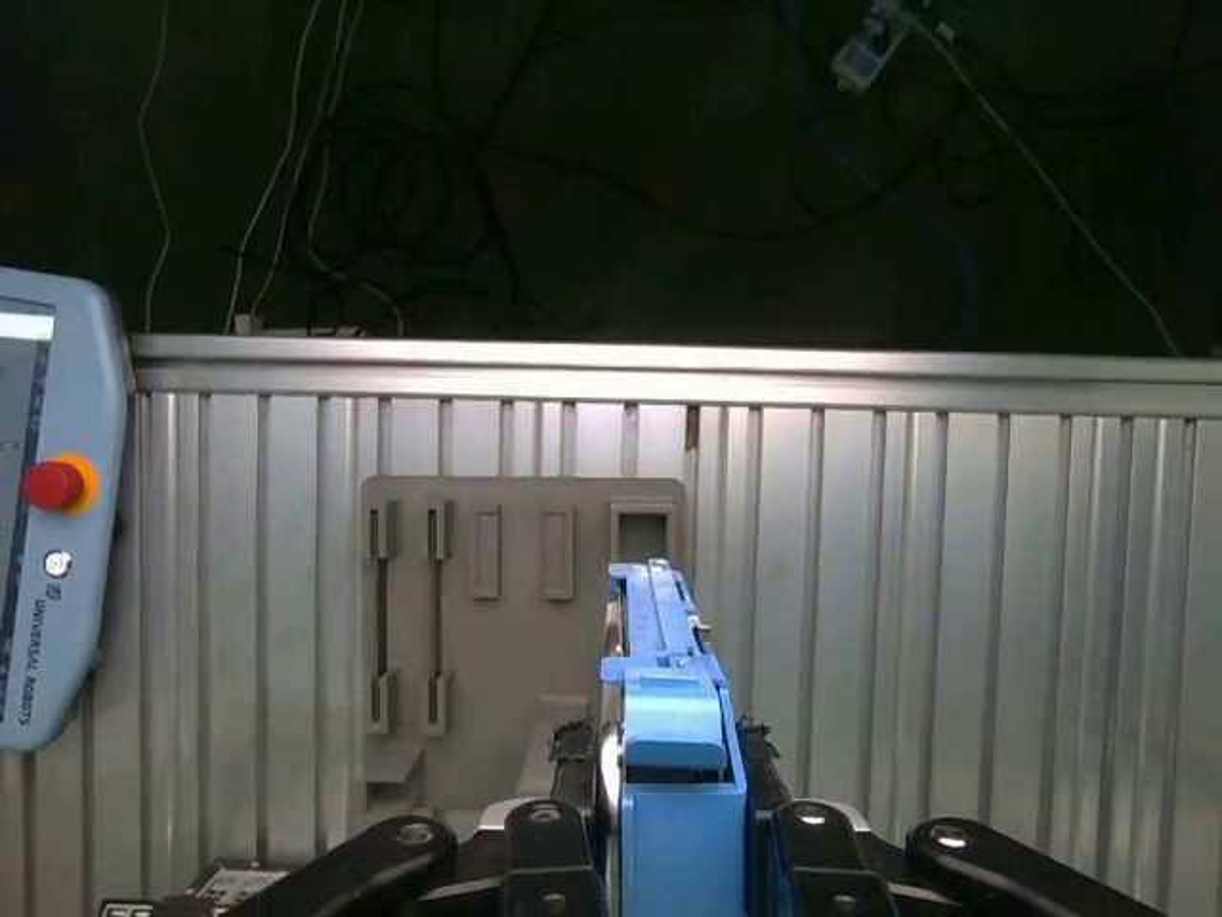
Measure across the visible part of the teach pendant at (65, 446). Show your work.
Real size ~ 27.2 cm
Endpoints: (65, 277), (65, 717)
Size in the image = 717 - 277 = 440 px
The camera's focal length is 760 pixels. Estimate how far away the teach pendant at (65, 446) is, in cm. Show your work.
Distance from the camera = focal length * real size / size in the image = 760 * 27.2 / 440 = 47.0 cm
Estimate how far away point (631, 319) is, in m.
1.297
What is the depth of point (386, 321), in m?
1.331
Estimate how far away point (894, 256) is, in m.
1.273
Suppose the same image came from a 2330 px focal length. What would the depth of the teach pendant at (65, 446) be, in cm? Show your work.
Distance from the camera = focal length * real size / size in the image = 2330 * 27.2 / 440 = 144.0 cm
